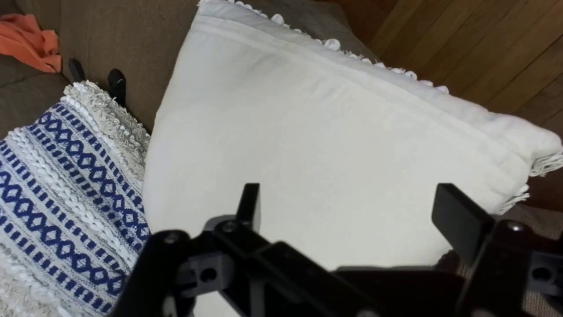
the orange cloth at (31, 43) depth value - 1042 millimeters
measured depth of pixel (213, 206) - 374 millimeters
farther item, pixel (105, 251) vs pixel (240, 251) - pixel (105, 251)
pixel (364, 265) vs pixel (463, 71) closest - pixel (364, 265)
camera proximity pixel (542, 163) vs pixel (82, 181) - pixel (542, 163)
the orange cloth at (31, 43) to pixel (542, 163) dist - 1346 millimeters
